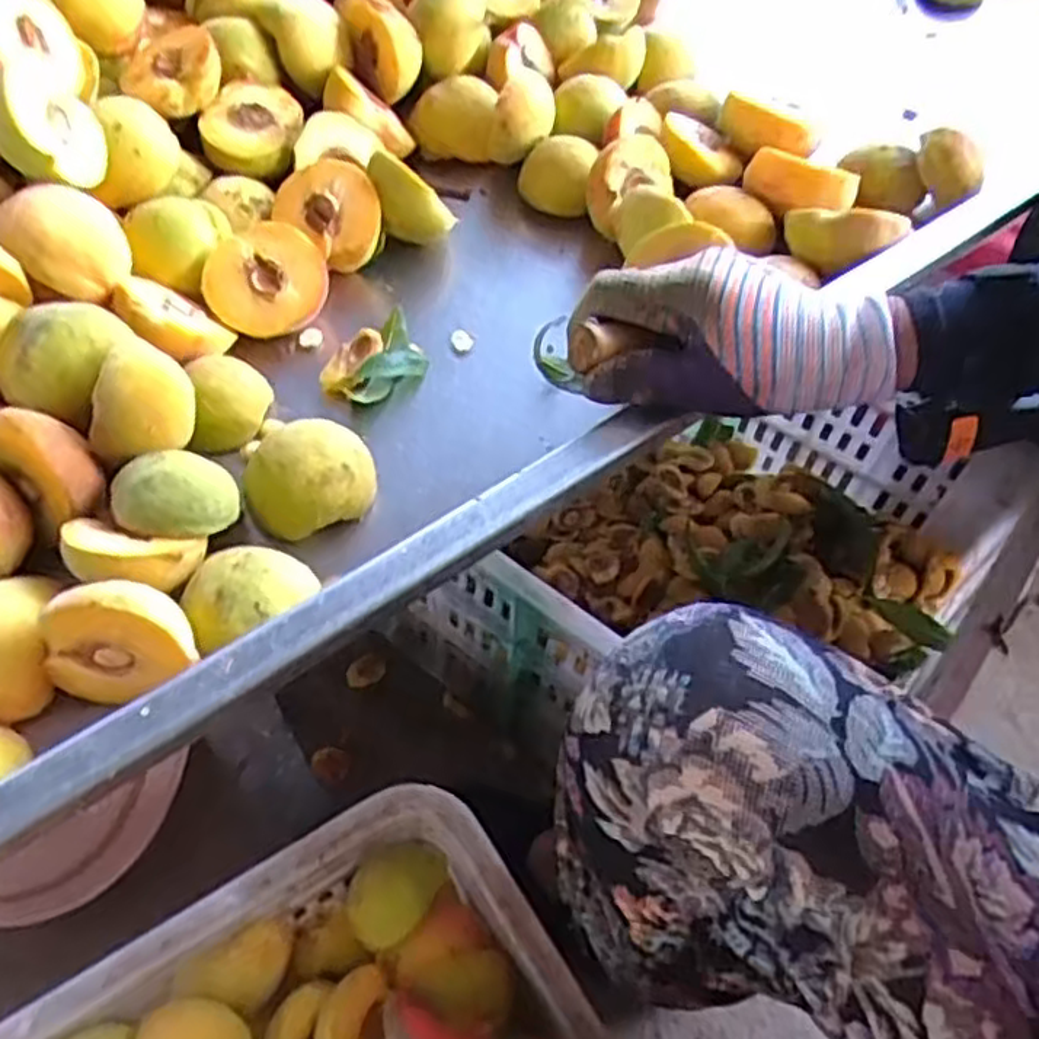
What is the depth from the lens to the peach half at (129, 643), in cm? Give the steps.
Edge pixels: (43, 643), (195, 643)
Actual size parallel to the image plane ≈ 6.4 cm
Apparent size = 195 - 43 = 152 px
Focal length ≈ 890 px
Depth = focal length * actual size / apparent size = 890 * 6.4 / 152 = 37.5 cm
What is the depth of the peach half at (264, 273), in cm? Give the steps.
Edge pixels: (200, 279), (329, 279)
Actual size parallel to the image plane ≈ 7.4 cm
Apparent size = 329 - 200 = 129 px
Depth = focal length * actual size / apparent size = 890 * 7.4 / 129 = 51.1 cm
